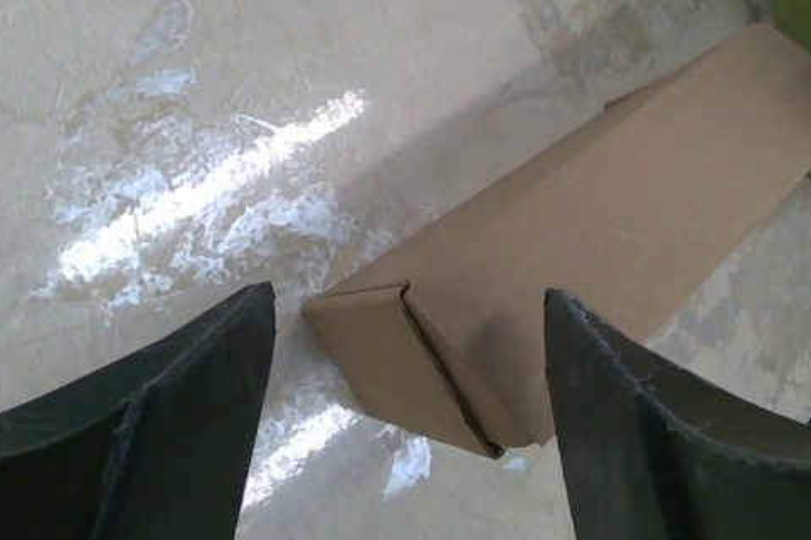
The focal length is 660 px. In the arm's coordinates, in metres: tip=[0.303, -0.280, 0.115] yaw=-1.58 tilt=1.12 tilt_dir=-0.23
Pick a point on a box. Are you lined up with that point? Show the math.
Box: at (625, 214)
Going straight down, the gripper lands at: (328, 316)
Offset right in the picture ~ 0.075 m
Offset up in the picture ~ 0.029 m
Picture right, in the arm's axes = (cos(yaw), sin(yaw)) = (cos(-1.58), sin(-1.58)) = (-0.009, -1.000)
Picture up, in the arm's axes = (-sin(yaw), cos(yaw)) = (1.000, -0.009)
Move = offset right * picture right + offset up * picture up = 0.075 * (-0.009, -1.000) + 0.029 * (1.000, -0.009) = (0.028, -0.075) m
Goal = tip + move = (0.303, -0.280) + (0.028, -0.075) = (0.331, -0.355) m
Distance to move = sqrt(0.028**2 + (-0.075)**2) = 0.080 m
Lined up (within 0.02 m)? 0.080 >= 0.02, so no
